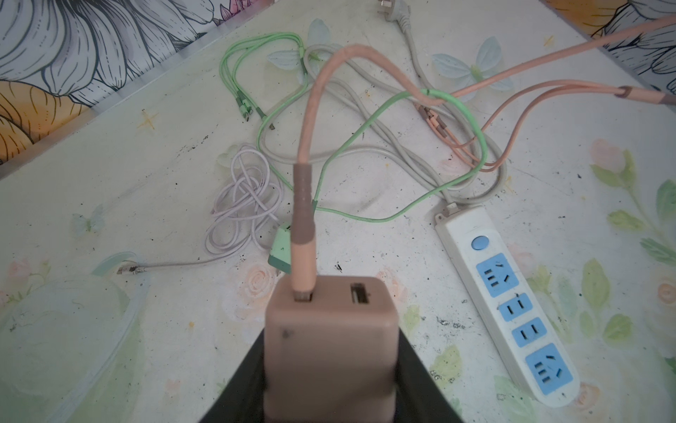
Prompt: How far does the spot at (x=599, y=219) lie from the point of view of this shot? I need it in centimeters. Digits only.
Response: 29.1

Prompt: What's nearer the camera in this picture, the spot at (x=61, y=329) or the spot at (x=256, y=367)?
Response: spot at (x=256, y=367)

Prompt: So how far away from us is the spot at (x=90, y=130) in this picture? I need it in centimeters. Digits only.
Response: 33.9

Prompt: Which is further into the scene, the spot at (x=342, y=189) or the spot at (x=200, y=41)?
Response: spot at (x=200, y=41)

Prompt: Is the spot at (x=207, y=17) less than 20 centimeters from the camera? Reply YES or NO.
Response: NO

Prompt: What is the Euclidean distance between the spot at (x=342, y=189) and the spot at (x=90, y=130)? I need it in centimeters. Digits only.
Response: 36.8

